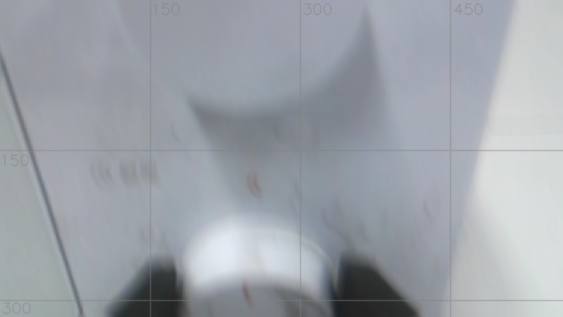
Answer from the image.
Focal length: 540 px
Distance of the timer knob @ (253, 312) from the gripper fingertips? The timer knob @ (253, 312) is 0.9 centimeters away.
